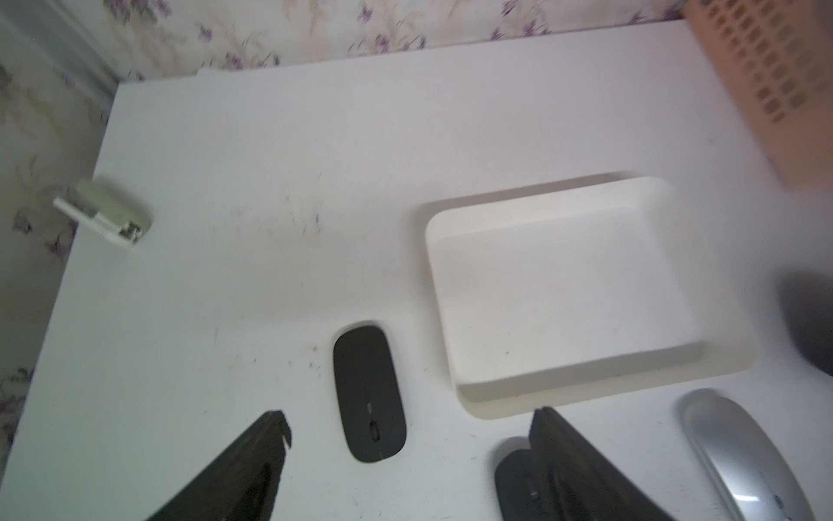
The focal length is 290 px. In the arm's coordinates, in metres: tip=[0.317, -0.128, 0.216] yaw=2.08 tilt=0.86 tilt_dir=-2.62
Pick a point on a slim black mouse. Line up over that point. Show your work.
Slim black mouse: at (369, 392)
Where the gripper would land: (415, 398)
Error right in the image ~ -0.045 m
Error up in the image ~ 0.006 m
Image right, in the arm's axes = (cos(yaw), sin(yaw)) = (cos(2.08), sin(2.08)) = (-0.487, 0.873)
Image up, in the arm's axes = (-sin(yaw), cos(yaw)) = (-0.873, -0.487)
Move = error right * image right + error up * image up = -0.045 * (-0.487, 0.873) + 0.006 * (-0.873, -0.487) = (0.017, -0.042) m
Target = tip + move = (0.317, -0.128) + (0.017, -0.042) = (0.334, -0.170) m
Length of the move = sqrt(0.017**2 + (-0.042)**2) = 0.045 m
Already lined up (within 0.02 m)? 0.045 >= 0.02, so no
